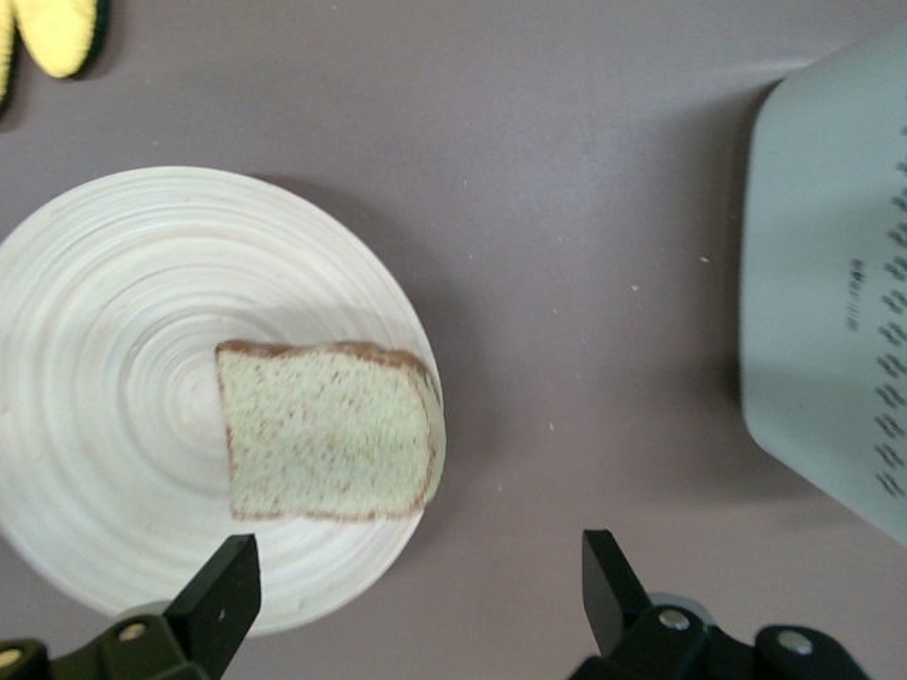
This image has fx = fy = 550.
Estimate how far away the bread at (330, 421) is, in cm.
35.2
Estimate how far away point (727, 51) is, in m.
0.34
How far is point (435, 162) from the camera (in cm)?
35.0
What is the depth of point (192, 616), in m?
0.11
